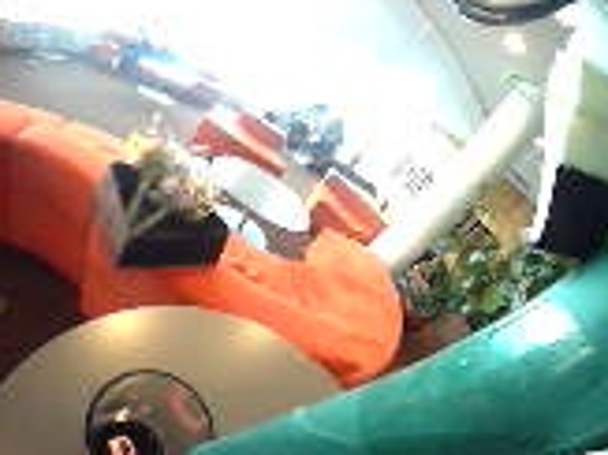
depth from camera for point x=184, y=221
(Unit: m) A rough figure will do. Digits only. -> 1.0
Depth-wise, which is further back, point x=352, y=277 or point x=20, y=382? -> point x=352, y=277
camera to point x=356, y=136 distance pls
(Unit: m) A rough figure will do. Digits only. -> 5.7
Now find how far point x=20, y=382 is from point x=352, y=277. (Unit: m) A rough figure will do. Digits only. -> 2.1
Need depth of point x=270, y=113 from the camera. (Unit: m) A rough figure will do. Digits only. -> 5.3
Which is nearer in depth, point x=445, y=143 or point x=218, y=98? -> point x=218, y=98
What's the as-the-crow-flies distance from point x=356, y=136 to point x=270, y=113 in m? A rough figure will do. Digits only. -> 1.8
